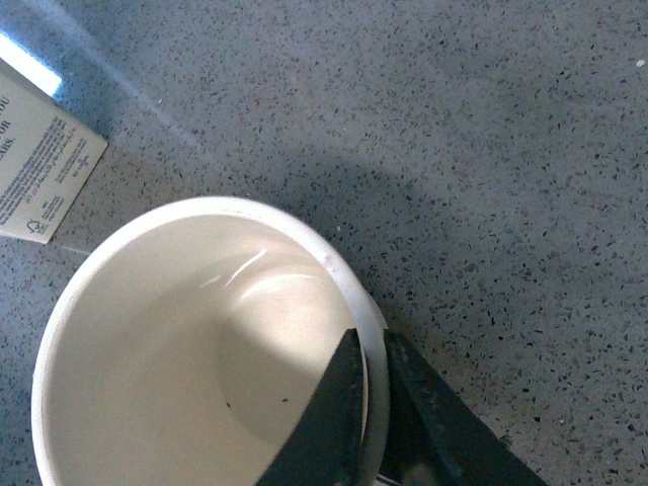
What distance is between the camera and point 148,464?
0.403ft

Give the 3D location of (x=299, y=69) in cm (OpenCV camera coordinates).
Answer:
(-1.4, -10.1, 22.6)

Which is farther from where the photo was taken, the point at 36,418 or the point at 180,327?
the point at 180,327

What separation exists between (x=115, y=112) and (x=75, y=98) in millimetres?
38

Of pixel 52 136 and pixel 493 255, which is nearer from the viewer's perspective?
pixel 493 255

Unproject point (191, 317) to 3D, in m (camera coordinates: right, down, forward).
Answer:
(-0.051, 0.027, 0.155)

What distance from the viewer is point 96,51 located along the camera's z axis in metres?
0.27

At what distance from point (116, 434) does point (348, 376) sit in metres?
0.08

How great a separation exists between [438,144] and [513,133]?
0.03 m

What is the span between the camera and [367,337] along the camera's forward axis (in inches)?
3.55

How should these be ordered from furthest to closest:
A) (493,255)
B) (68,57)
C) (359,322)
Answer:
(68,57) → (493,255) → (359,322)

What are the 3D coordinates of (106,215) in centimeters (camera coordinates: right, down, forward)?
(-12.6, -1.9, 23.3)

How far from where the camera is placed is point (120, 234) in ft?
0.36

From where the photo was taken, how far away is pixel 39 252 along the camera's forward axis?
0.774 feet

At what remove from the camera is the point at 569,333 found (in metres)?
0.16

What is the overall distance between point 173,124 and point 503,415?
8.98 inches

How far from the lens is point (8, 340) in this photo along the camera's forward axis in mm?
227

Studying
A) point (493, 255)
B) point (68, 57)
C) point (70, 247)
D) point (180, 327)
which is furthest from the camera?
point (68, 57)

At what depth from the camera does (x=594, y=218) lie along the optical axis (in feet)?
0.56

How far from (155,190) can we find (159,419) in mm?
137

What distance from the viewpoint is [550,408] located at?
0.519ft

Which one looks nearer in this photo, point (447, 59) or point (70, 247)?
point (447, 59)

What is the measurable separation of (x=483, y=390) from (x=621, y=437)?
0.05 m
